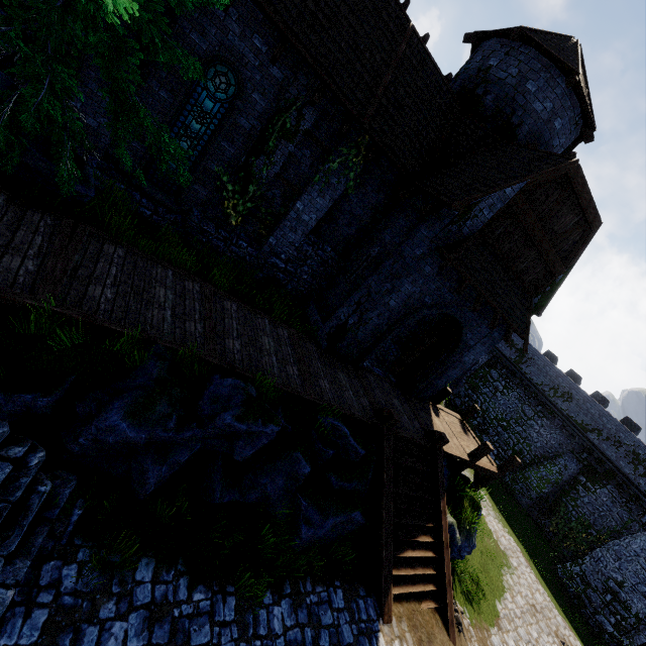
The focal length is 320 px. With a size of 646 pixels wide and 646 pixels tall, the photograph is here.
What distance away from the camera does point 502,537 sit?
19906 mm

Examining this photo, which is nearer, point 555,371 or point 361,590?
point 361,590

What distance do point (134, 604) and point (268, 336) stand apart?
5.85 m

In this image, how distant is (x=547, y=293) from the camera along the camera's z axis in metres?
12.1

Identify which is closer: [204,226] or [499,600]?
[204,226]

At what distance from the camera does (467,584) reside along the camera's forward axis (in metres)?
14.0

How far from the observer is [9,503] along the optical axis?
4.28 meters

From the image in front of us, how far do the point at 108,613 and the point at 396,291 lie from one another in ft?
30.4

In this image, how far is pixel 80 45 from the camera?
5457mm

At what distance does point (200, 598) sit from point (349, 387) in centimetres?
626

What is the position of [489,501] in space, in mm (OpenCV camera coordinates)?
(11727, 12583, 22812)

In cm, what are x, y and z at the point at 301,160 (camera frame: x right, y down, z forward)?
(-67, -504, 1004)

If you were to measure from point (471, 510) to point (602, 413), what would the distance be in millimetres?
23051

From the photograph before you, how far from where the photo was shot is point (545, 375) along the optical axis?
31.1 meters

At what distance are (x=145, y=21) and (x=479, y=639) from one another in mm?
20535

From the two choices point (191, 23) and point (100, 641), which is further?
point (191, 23)

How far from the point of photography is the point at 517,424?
1244 inches

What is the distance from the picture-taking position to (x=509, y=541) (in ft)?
66.3

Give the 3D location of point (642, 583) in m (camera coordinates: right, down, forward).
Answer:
(19.43, 15.87, 19.64)

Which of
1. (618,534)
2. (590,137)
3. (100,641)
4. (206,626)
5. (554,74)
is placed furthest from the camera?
(618,534)

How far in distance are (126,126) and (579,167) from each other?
11419 mm

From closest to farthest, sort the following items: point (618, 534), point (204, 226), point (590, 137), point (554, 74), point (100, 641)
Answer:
point (100, 641) < point (204, 226) < point (554, 74) < point (590, 137) < point (618, 534)

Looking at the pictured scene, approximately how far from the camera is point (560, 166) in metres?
8.99
